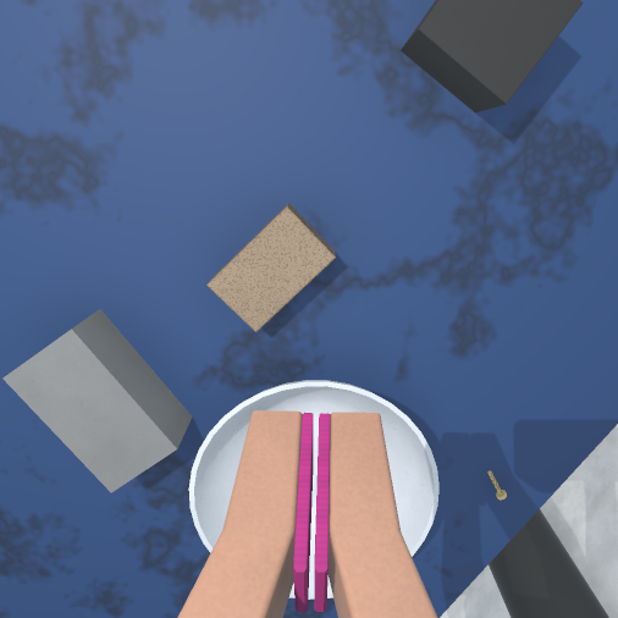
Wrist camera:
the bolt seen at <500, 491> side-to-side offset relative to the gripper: 0.116 m right
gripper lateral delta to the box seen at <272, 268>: 0.033 m left
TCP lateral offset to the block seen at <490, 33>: 0.076 m right
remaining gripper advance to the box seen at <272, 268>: 0.186 m
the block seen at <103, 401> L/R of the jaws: Left
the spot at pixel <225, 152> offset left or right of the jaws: 0.061 m left
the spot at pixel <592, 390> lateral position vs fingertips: 0.176 m right
